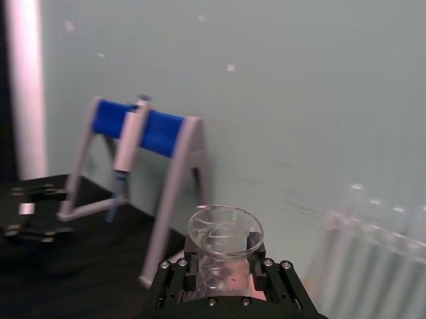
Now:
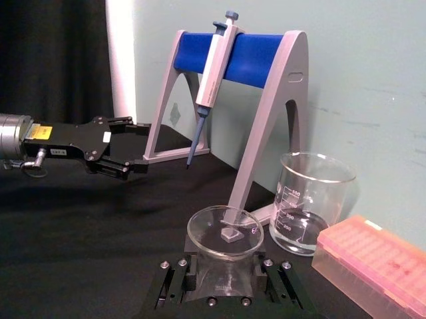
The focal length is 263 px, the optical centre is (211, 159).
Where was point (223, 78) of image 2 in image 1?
[139, 146]
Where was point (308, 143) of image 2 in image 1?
[212, 196]
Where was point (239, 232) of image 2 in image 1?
hidden
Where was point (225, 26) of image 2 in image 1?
[139, 106]
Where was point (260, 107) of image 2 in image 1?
[171, 175]
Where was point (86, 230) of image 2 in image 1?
[1, 308]
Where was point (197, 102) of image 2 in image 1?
[116, 167]
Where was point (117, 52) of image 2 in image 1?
[21, 99]
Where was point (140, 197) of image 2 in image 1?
[61, 259]
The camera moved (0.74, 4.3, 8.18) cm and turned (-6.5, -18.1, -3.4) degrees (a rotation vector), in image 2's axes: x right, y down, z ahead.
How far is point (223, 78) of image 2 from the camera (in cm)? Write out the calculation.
Same point in image 1: (139, 146)
Lens distortion: small
Without the rotation = (139, 146) rotated by (6.5, 18.1, 3.4) degrees = (225, 115)
Disparity in y = 115 - 78 = 37 px
Pixels from centre = 115 - 159 = -44 px
Depth = (focal length * move down - pixels from centre * move ahead) / disparity = (263 * 4.3 - (-44) * 8.18) / 37 = (1130.9 - (-359.92)) / 37 = 1490.82 / 37 = 40.3 cm
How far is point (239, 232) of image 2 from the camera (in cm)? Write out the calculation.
Same point in image 1: hidden, so can't triangulate
Depth: about 16.2 cm
